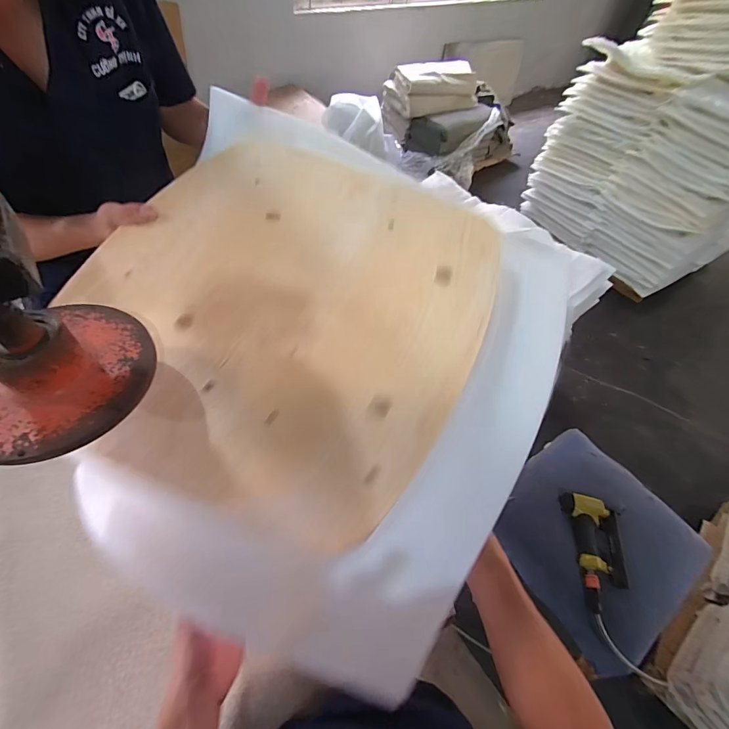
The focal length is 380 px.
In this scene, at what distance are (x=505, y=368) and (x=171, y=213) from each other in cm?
42.9

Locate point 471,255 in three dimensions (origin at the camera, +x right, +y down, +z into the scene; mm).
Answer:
(121, -123, 431)

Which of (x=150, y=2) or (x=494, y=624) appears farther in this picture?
(x=150, y=2)

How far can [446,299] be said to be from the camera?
40.3cm

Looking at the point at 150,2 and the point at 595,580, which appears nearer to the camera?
the point at 150,2

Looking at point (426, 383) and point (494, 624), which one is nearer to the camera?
point (426, 383)

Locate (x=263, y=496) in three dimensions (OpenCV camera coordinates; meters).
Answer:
(-0.084, 0.111, 0.318)

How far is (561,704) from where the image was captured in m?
0.40

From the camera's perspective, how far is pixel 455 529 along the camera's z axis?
38.3cm

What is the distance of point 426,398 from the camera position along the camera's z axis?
347 millimetres

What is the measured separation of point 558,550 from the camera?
0.95 metres

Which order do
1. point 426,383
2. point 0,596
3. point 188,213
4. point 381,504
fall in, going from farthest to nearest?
point 0,596 → point 188,213 → point 426,383 → point 381,504

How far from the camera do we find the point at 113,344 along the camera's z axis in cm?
31.6

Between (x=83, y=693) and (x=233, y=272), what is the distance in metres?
0.57

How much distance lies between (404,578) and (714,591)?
1770 millimetres

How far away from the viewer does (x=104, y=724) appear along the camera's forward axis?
470 millimetres

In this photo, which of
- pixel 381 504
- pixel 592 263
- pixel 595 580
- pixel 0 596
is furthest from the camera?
pixel 592 263

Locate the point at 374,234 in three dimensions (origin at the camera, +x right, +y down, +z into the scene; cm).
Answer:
(1.2, -15.0, 44.2)

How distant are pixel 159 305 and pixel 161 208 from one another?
14.6 cm

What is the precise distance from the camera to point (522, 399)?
0.39 meters

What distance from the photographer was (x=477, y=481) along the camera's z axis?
1.270 ft

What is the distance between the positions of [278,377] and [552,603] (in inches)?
38.97

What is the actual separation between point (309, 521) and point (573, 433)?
108.5cm
